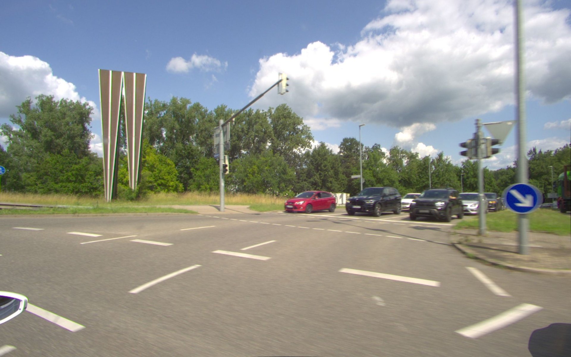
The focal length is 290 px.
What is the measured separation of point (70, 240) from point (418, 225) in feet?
41.0

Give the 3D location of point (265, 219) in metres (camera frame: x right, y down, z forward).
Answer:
(-1.01, 1.67, 14.42)

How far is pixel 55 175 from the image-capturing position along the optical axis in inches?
2171

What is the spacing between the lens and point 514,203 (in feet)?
19.8

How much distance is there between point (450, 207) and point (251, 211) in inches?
437

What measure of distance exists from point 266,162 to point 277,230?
5418 cm

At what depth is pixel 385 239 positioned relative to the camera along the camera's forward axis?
8612 millimetres

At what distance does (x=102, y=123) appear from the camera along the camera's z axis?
26.7 meters

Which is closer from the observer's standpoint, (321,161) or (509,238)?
(509,238)

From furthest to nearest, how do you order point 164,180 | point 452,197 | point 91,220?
point 164,180
point 452,197
point 91,220

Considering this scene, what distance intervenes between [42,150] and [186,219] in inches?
2882

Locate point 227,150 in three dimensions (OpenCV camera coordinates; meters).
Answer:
(-3.71, -2.05, 18.47)

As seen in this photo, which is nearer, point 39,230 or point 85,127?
point 39,230

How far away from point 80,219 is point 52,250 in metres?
6.81

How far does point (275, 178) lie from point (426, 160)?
36.2 metres

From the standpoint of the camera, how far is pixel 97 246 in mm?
7224

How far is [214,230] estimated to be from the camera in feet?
32.6

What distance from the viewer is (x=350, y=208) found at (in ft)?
57.7

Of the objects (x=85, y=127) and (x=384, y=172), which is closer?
(x=384, y=172)

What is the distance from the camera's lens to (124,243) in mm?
7649

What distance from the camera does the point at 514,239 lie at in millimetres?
8435

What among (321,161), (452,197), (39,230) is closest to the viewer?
(39,230)

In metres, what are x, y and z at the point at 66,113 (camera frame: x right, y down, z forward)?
(-50.42, -15.66, 67.15)
